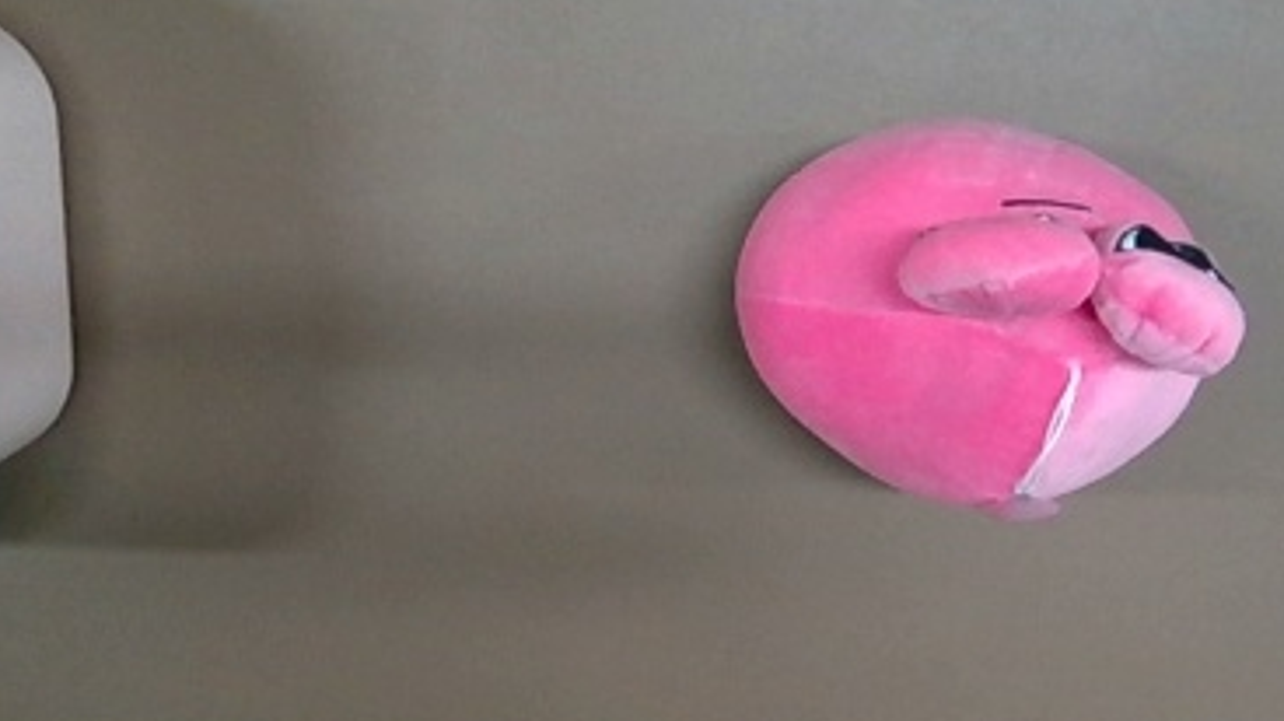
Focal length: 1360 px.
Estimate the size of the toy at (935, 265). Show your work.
Actual size ≈ 16.2 cm
Edge pixels: (824, 154), (1128, 458)
Apparent size = sqrt((1128 - 824)^2 + (458 - 154)^2) = 430 px
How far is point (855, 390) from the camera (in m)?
0.502
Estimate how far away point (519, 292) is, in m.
0.607
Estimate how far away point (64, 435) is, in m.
0.626
